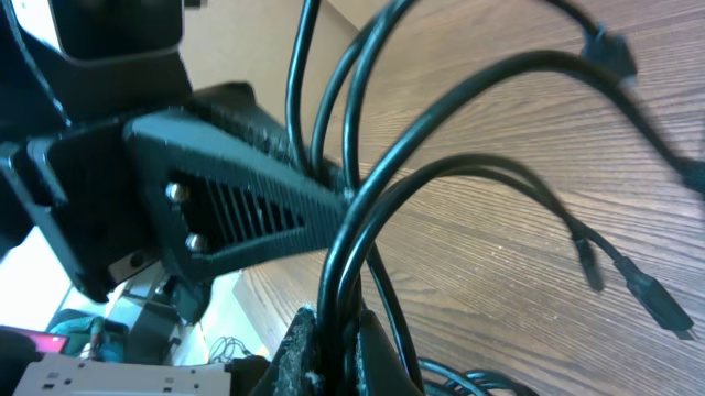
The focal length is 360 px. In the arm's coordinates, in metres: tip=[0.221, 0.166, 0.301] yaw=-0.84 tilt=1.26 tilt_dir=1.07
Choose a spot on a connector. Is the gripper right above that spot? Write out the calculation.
Connector: at (647, 289)
Spot straight below the gripper: below the image
Gap right in the image ~ 0.039 m
Gap up in the image ~ 0.096 m
Image right, in the arm's axes = (cos(yaw), sin(yaw)) = (cos(-0.84), sin(-0.84)) = (0.667, -0.745)
Image up, in the arm's axes = (-sin(yaw), cos(yaw)) = (0.745, 0.667)
Move = gap right * image right + gap up * image up = 0.039 * (0.667, -0.745) + 0.096 * (0.745, 0.667) = (0.098, 0.035) m
Target = tip + move = (0.221, 0.166) + (0.098, 0.035) = (0.319, 0.201) m
Length of the move = sqrt(0.098**2 + 0.035**2) = 0.104 m
Lined up (within 0.02 m)? 0.104 >= 0.02, so no
